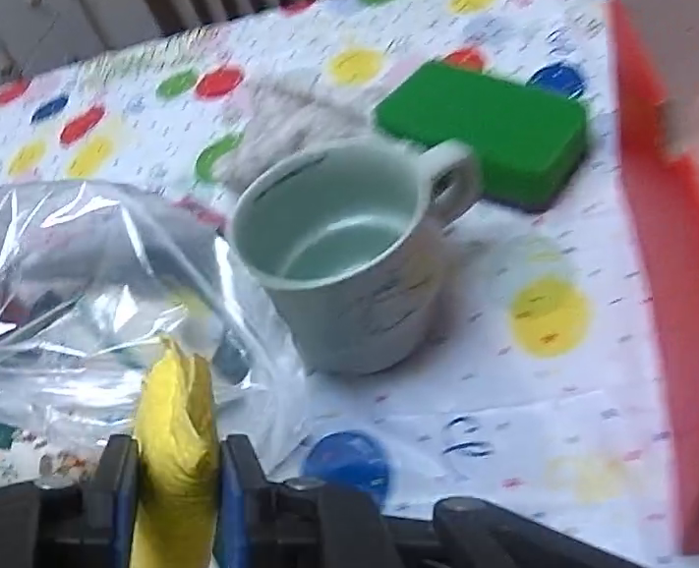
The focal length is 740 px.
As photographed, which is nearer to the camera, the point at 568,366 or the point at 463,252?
the point at 568,366

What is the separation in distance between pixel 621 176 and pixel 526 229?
56mm

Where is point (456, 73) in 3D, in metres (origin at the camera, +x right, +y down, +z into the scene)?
(0.064, -0.117, 0.400)

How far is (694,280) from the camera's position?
21.4cm

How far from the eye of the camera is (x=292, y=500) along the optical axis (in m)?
0.108

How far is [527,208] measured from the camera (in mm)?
358

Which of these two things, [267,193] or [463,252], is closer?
[267,193]

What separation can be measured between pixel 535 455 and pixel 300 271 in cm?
13.6

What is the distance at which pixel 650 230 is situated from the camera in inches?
11.30

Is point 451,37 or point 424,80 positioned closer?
point 424,80

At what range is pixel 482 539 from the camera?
0.302 feet

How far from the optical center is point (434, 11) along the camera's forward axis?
52.7 cm

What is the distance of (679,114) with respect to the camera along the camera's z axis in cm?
23.6

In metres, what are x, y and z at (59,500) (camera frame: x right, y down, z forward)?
(-0.042, 0.032, 0.098)

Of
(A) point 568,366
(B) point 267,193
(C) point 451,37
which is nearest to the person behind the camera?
(A) point 568,366

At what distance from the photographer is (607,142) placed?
0.381 meters

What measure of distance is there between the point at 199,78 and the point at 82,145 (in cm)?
10.7

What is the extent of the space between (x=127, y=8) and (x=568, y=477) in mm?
1243

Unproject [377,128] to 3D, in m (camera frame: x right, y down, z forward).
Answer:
(0.016, -0.083, 0.389)

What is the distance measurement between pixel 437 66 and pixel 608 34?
13.6 centimetres

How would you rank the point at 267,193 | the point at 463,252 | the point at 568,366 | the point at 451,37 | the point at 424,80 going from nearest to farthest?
the point at 568,366 < the point at 267,193 < the point at 463,252 < the point at 424,80 < the point at 451,37

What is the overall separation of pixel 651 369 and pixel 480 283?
0.092 meters

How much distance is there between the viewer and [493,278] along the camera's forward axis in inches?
13.40
